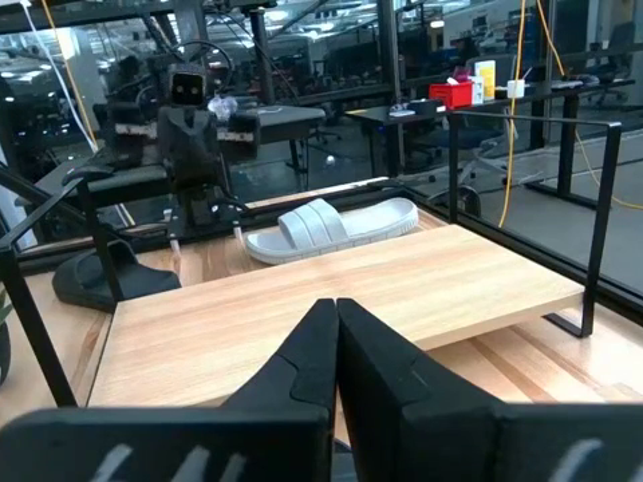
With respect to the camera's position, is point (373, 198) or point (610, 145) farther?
point (373, 198)

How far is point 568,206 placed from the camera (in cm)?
319.6

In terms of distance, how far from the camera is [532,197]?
3458 mm

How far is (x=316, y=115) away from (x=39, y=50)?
3.145 m

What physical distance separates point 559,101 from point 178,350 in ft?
11.616

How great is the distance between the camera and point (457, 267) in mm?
447

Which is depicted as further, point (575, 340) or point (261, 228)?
point (261, 228)

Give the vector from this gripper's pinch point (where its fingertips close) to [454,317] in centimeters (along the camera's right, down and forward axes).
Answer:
(10.3, 4.4, 25.0)

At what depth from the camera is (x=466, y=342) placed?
0.400 m

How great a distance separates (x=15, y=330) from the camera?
50.6 centimetres

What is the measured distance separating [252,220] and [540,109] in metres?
3.182

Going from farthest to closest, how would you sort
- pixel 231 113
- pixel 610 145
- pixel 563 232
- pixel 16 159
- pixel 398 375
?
1. pixel 16 159
2. pixel 563 232
3. pixel 231 113
4. pixel 610 145
5. pixel 398 375

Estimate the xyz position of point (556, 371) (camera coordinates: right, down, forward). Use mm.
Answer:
(185, 103, 353)

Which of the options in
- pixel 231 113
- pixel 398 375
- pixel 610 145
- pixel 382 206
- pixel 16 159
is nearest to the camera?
pixel 398 375

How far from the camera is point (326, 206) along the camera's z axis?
62.7 cm

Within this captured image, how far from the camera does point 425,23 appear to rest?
3487 mm

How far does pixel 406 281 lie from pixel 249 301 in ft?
0.504

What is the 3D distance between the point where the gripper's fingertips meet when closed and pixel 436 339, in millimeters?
253

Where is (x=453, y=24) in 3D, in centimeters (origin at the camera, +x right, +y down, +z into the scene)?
(103.4, -170.9, 348.1)

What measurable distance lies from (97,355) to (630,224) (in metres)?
3.251

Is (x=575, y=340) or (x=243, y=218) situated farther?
(x=243, y=218)

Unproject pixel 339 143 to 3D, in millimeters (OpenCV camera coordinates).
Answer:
(160, -905, 4075)

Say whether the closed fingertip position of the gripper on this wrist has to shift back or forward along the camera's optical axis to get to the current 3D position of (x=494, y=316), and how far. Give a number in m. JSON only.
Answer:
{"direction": "forward", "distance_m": 0.247}

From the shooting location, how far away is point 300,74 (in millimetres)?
3699

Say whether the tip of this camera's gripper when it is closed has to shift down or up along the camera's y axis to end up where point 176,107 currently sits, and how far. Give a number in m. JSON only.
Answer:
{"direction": "up", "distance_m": 0.196}

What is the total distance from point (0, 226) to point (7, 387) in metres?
0.392

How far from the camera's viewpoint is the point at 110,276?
44.2 centimetres
